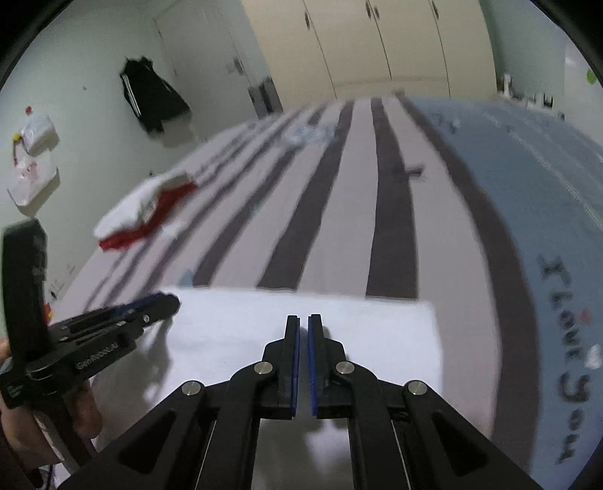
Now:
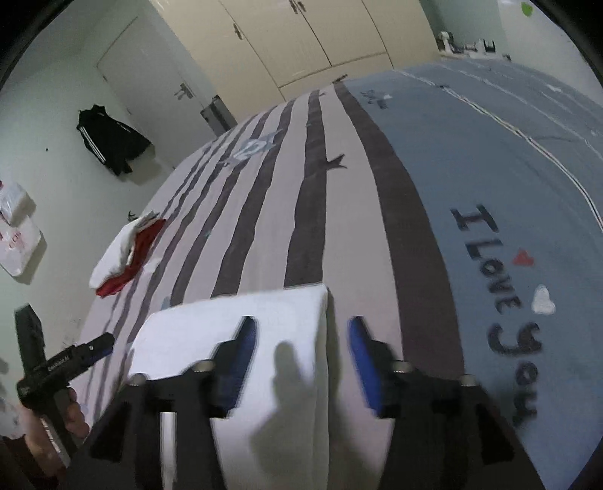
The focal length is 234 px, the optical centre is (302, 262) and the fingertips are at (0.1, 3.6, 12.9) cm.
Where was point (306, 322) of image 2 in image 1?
[421, 344]
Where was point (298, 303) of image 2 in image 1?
[404, 320]
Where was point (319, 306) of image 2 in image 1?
[431, 330]
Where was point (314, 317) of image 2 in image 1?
[432, 341]
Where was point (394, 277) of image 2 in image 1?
[497, 311]
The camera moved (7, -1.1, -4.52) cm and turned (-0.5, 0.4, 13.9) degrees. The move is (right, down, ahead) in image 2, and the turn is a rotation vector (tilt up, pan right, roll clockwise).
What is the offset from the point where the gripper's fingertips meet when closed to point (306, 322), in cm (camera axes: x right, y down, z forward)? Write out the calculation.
Match in image 1: (421, 344)
Lens distortion: too large to triangulate
Depth by eye: about 15.9 cm
Right of the camera = (x - centre x) * depth / focal length = (306 - 302) * 15.9 / 234 = 0.3 cm
Down from the camera = (y - centre y) * depth / focal length = (322 - 262) * 15.9 / 234 = 4.1 cm
From the fingertips = (right, down, depth) - fingertips = (0.3, 4.1, 15.9) - (0.1, 3.6, 12.9) = (0.2, 0.5, 3.0) cm
Between the fingers? no
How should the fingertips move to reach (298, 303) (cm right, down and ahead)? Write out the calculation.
Match in image 1: (404, 320)
Lens distortion: too large to triangulate
Depth by eye: about 17.4 cm
Right of the camera = (x - centre x) * depth / focal length = (298 - 302) * 17.4 / 234 = -0.3 cm
Down from the camera = (y - centre y) * depth / focal length = (303 - 262) * 17.4 / 234 = 3.0 cm
From the fingertips = (right, down, depth) - fingertips = (-0.3, 3.0, 17.4) - (0.1, 3.6, 12.9) = (-0.4, -0.6, 4.5) cm
Between the fingers? no
